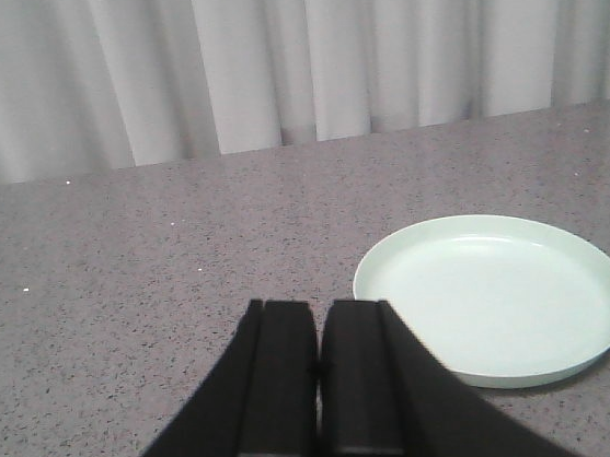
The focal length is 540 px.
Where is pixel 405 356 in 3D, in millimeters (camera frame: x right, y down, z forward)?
(17, 21, 89)

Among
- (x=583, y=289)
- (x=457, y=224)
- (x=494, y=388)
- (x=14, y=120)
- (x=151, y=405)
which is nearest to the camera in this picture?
(x=494, y=388)

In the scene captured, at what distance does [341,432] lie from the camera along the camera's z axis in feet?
0.257

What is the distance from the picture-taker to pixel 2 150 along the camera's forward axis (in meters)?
0.721

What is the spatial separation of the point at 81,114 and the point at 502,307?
599 mm

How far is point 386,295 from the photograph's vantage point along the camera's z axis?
40.4cm

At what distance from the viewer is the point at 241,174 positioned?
653mm

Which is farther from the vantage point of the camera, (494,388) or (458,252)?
(458,252)

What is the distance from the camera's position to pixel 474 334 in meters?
0.358

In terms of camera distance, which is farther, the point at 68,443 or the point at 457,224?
the point at 457,224

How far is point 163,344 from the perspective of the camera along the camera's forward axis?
39.8 cm

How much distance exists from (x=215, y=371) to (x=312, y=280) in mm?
354

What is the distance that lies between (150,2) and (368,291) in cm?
47.1

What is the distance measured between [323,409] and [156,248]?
46.0 centimetres

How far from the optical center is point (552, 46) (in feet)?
2.203

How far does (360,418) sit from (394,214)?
44.3 centimetres

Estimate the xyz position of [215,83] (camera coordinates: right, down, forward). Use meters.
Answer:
(-0.112, -0.182, 0.673)

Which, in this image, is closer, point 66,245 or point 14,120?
point 66,245

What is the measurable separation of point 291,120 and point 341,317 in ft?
2.160

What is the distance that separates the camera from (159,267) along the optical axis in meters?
0.493

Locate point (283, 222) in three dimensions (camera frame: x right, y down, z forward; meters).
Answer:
(-0.022, -0.006, 0.534)

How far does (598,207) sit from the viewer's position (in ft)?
1.565

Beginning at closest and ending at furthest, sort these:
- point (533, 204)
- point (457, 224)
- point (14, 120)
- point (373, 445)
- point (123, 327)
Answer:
point (373, 445)
point (123, 327)
point (457, 224)
point (533, 204)
point (14, 120)
